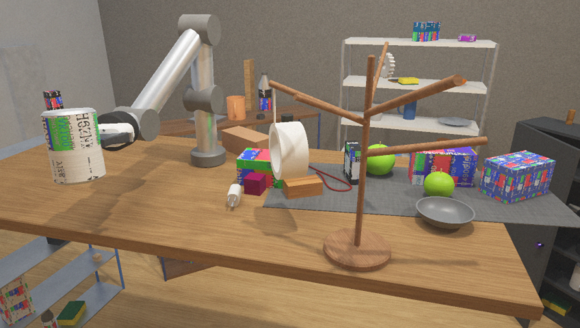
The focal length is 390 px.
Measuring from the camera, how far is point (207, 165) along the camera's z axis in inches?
38.77

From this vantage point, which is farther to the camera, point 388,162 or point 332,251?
point 388,162

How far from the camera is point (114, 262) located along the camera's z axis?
209.3cm

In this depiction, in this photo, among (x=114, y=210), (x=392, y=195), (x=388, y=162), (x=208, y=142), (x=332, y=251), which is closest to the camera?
(x=332, y=251)

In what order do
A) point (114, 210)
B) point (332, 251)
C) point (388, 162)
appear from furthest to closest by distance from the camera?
point (388, 162)
point (114, 210)
point (332, 251)

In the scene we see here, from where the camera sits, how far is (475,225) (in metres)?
0.729

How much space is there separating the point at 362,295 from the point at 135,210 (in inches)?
53.75

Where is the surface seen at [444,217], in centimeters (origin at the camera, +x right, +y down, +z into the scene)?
(29.9, 10.4, 74.5)

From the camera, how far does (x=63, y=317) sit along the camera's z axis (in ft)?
5.445

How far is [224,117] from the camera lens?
1886 mm

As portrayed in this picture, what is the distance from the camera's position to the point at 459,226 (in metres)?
0.688

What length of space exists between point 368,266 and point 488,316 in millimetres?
1462

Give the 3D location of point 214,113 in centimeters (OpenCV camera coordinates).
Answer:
(-18.9, -12.5, 96.2)

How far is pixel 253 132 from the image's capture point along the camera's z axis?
1.088m

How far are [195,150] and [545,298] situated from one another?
1.728m

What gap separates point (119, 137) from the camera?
63.7 cm

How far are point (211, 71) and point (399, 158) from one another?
21.46 inches

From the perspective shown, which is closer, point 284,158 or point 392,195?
point 284,158

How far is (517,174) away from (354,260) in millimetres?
423

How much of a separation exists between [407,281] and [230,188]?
1.301 feet

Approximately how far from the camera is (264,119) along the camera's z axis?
6.272 feet

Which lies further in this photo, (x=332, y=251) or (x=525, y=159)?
(x=525, y=159)

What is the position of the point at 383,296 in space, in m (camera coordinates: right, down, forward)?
(0.447, 0.634, 1.845)
